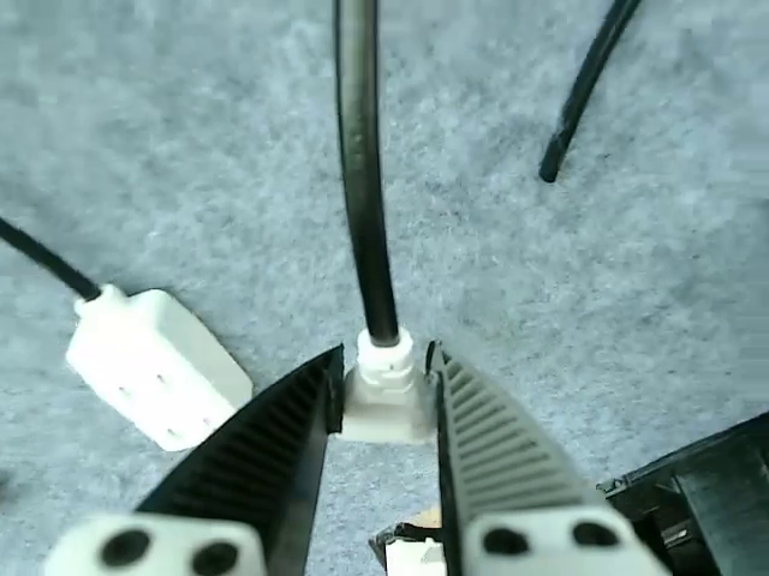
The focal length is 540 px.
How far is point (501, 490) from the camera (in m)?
0.085
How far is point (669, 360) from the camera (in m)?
0.185
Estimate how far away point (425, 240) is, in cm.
14.3
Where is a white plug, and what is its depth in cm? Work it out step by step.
Position in the image: (142, 351)
Edges: (110, 403), (196, 317)
Size in pixels = sqrt((196 - 110)**2 + (403 - 317)**2) = 122 px
True size ~ 3.3 cm
Distance from the camera = focal length * true size / size in pixels = 540 * 3.3 / 122 = 14.6 cm
